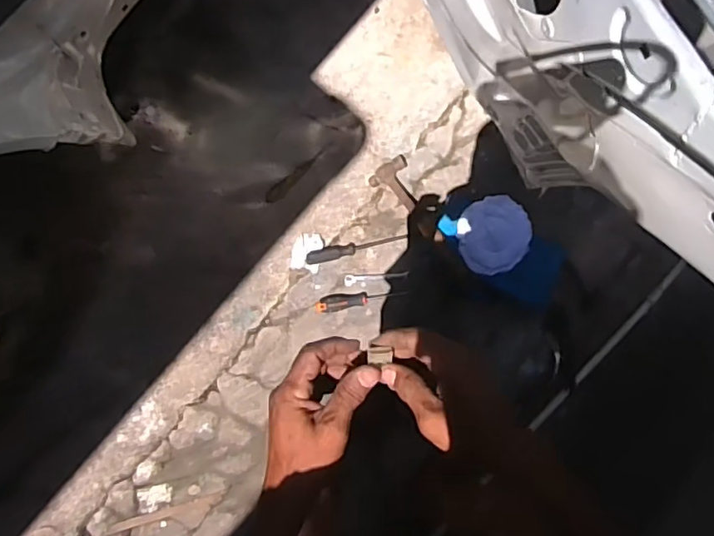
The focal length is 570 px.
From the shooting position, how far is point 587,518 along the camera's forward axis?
1.25 metres

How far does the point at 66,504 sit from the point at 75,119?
0.90 meters

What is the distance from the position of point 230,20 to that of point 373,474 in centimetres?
103.8

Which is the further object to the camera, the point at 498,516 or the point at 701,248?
the point at 498,516

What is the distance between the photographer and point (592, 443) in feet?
4.18

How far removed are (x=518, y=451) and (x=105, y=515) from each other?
2.958ft

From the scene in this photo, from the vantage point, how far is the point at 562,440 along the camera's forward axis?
4.239ft

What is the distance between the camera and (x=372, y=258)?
126.4cm

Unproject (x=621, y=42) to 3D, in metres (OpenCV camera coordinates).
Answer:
(0.165, -0.141, 0.351)

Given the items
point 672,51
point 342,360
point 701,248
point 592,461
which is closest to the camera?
point 672,51

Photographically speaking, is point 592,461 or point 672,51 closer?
point 672,51

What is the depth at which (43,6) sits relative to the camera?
0.53 metres

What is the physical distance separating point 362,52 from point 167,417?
0.90 meters

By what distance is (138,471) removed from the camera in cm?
118.3

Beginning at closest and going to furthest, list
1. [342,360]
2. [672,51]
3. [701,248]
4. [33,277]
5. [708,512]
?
[672,51], [701,248], [342,360], [33,277], [708,512]

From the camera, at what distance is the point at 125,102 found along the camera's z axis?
121.4 cm

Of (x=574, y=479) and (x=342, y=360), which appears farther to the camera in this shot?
(x=574, y=479)

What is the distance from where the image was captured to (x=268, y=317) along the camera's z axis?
1.24m

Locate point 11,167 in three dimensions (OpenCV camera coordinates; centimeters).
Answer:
(-48.6, -14.1, 81.6)

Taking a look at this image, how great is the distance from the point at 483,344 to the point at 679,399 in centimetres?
42.4

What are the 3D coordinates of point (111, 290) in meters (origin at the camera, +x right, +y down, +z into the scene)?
(-0.519, 0.047, 1.216)

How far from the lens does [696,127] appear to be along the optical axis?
1.050 feet

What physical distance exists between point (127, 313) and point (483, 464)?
859 mm
